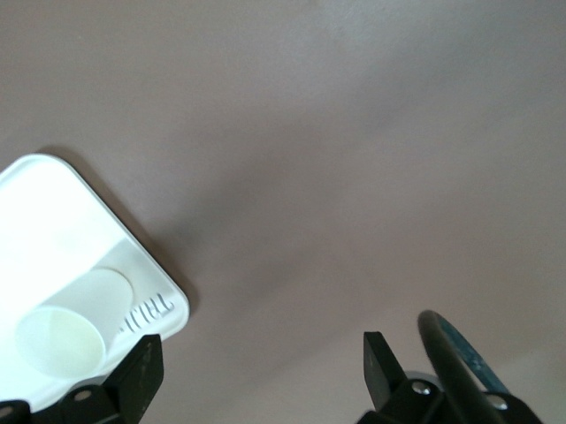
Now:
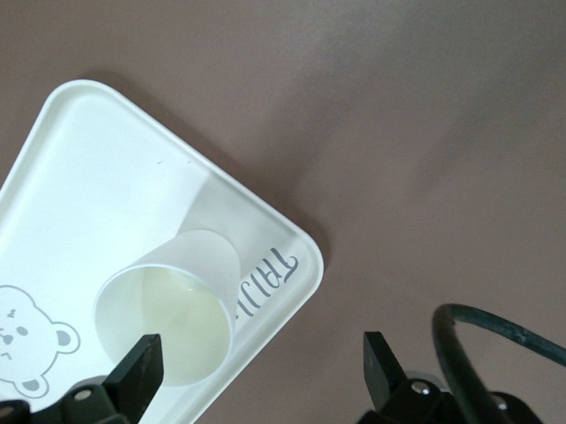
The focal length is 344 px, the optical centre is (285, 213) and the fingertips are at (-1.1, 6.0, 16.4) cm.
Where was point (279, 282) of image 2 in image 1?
[158, 316]
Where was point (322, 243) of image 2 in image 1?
[192, 300]
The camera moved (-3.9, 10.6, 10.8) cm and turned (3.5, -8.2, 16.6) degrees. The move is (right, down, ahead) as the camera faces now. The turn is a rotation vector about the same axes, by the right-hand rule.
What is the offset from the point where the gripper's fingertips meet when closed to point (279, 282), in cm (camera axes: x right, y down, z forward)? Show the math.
Match in image 1: (158, 316)
Lens distortion: small
Without the rotation = (158, 316) rotated by (-3.5, 8.2, -16.6) degrees = (245, 360)
Parallax in y = 360 - 282 = 78 px
Pixels from centre = 360 - 213 = 147 px
Depth = (focal length * move down - pixels from centre * move ahead) / parallax = (344 * 10.6 - 147 * 10.8) / 78 = (3646.4 - 1587.6) / 78 = 2058.8 / 78 = 26.4 cm
Right of the camera = (x - centre x) * depth / focal length = (279 - 285) * 26.4 / 344 = -0.5 cm
Down from the camera = (y - centre y) * depth / focal length = (282 - 213) * 26.4 / 344 = 5.3 cm
Offset = (right, down, depth) - fingertips = (-0.5, 5.3, 26.4) - (-1.1, 6.0, 16.4) = (0.6, -0.7, 10.0) cm
Is that point where the fingertips would close? no
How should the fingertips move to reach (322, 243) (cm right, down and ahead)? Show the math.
Match in image 1: (192, 300)
Lens distortion: small
Without the rotation = (192, 300) rotated by (-3.5, 8.2, -16.6) degrees = (273, 336)
Parallax in y = 336 - 243 = 93 px
Pixels from centre = 336 - 213 = 123 px
Depth = (focal length * move down - pixels from centre * move ahead) / parallax = (344 * 10.6 - 123 * 10.8) / 93 = (3646.4 - 1328.4) / 93 = 2318 / 93 = 24.9 cm
Right of the camera = (x - centre x) * depth / focal length = (322 - 285) * 24.9 / 344 = 2.7 cm
Down from the camera = (y - centre y) * depth / focal length = (243 - 213) * 24.9 / 344 = 2.2 cm
Offset = (right, down, depth) - fingertips = (2.7, 2.2, 24.9) - (-1.1, 6.0, 16.4) = (3.8, -3.8, 8.5) cm
Is that point where the fingertips would close? no
